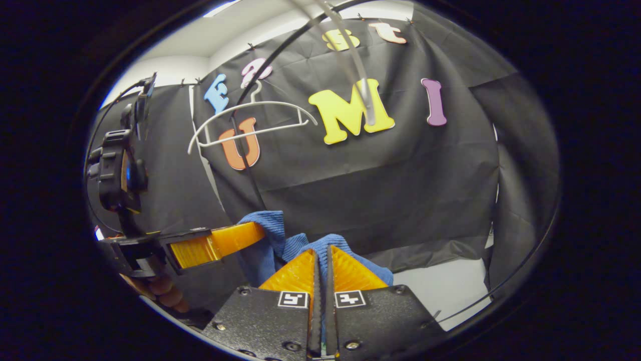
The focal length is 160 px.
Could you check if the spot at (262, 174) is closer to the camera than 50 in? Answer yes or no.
yes
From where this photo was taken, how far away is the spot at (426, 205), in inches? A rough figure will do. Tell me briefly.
Along the camera's viewing axis, the spot at (426, 205) is 28 in out.
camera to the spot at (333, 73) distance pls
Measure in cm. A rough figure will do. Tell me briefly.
The distance between the lens and the spot at (333, 73) is 60 cm.
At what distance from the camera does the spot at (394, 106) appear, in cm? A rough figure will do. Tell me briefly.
The distance from the camera to the spot at (394, 106) is 60 cm.
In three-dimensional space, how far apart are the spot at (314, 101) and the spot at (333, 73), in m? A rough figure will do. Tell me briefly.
The distance of the spot at (314, 101) from the spot at (333, 73) is about 0.20 m.
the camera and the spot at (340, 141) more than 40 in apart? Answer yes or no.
no
